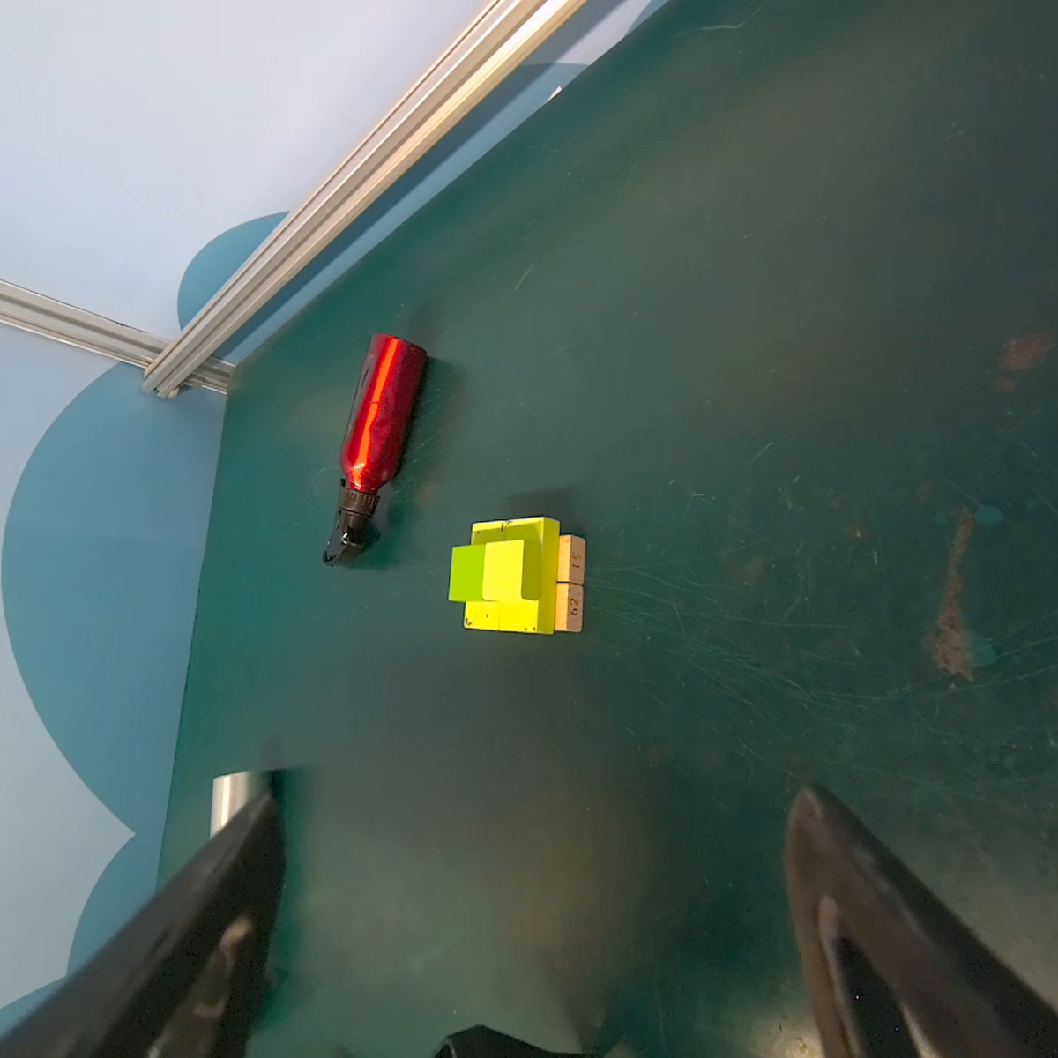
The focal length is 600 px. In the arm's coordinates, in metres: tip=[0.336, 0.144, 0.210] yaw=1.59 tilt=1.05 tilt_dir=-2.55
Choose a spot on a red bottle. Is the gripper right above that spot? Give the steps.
Red bottle: at (393, 365)
Where the gripper would land: (866, 760)
Gap right in the image ≈ -0.277 m
Gap up in the image ≈ 0.261 m
Image right, in the arm's axes = (cos(yaw), sin(yaw)) = (cos(1.59), sin(1.59)) = (-0.019, 1.000)
Image up, in the arm's axes = (-sin(yaw), cos(yaw)) = (-1.000, -0.019)
Move = gap right · image right + gap up · image up = -0.277 · (-0.019, 1.000) + 0.261 · (-1.000, -0.019) = (-0.256, -0.282) m
New position = tip + move = (0.336, 0.144) + (-0.256, -0.282) = (0.080, -0.138) m
Distance to move = √((-0.256)² + (-0.282)²) = 0.381 m
Lined up (within 0.02 m)? 0.381 ≥ 0.02, so no
